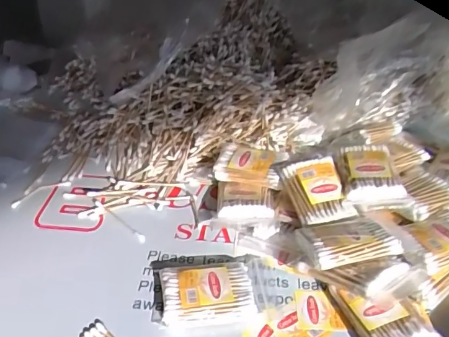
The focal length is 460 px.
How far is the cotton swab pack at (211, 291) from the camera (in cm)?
39.3
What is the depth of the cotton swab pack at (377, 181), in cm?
47.2
